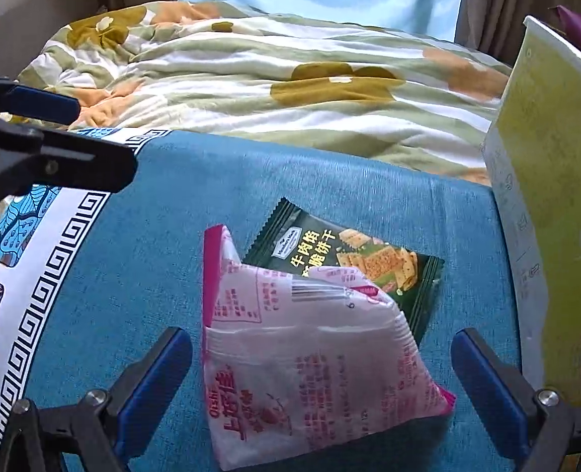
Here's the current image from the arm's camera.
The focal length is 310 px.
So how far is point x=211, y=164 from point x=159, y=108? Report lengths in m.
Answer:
0.459 m
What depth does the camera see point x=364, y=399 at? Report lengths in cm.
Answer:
7.8 cm
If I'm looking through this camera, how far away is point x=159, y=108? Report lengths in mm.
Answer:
542 mm
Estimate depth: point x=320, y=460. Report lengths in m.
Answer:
0.100 m
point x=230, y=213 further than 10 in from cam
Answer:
no
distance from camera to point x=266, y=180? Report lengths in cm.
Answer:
18.1 cm
